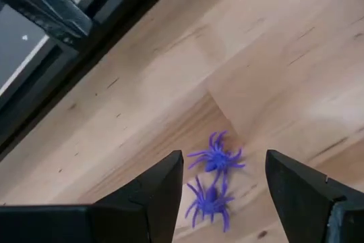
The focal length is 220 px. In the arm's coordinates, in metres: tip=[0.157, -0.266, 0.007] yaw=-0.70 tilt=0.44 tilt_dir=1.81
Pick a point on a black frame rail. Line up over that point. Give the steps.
Black frame rail: at (48, 81)
Spot straight below the gripper: (235, 152)
Error right in the picture: about -0.117 m
Error up in the picture: about 0.040 m
Picture right, in the arm's axes = (cos(yaw), sin(yaw)) = (cos(-0.70), sin(-0.70)) = (0.765, -0.644)
Picture up, in the arm's axes = (-sin(yaw), cos(yaw)) = (0.644, 0.765)
Move = error right * picture right + error up * picture up = -0.117 * (0.765, -0.644) + 0.040 * (0.644, 0.765) = (-0.064, 0.106) m
Target = tip + move = (0.157, -0.266) + (-0.064, 0.106) = (0.093, -0.160) m
Length of the move = sqrt((-0.064)^2 + 0.106^2) = 0.124 m
Lined up before moving (within 0.02 m)? 0.124 >= 0.02, so no
